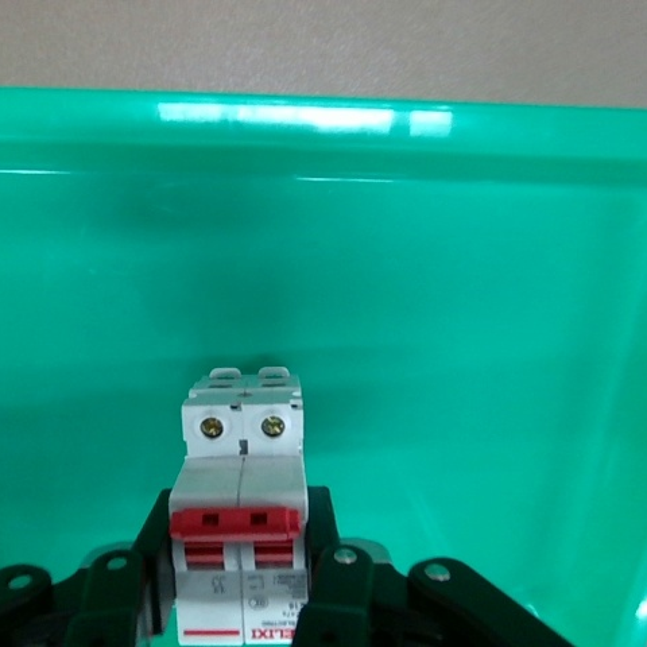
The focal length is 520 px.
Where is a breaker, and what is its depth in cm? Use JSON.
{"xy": [240, 491], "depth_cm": 13.7}
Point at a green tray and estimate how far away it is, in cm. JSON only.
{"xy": [473, 279], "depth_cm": 20.0}
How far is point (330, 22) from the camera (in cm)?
16.8
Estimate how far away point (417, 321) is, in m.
0.205
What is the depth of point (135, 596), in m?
0.103
